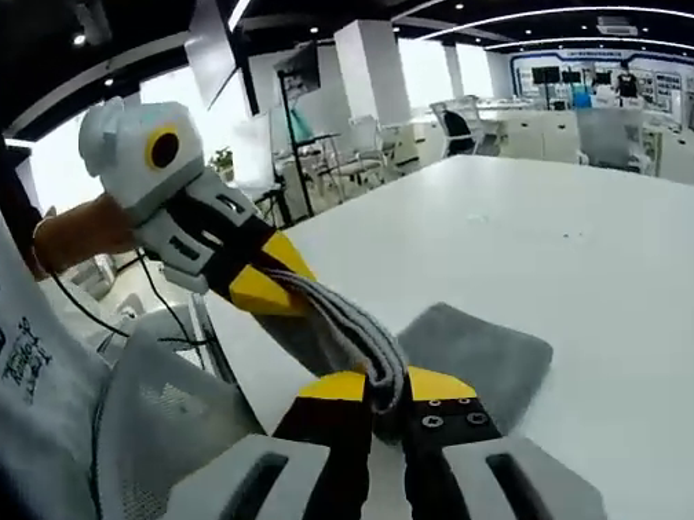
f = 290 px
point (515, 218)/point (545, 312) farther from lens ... point (515, 218)
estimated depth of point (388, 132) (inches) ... 152.7
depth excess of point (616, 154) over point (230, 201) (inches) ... 45.9
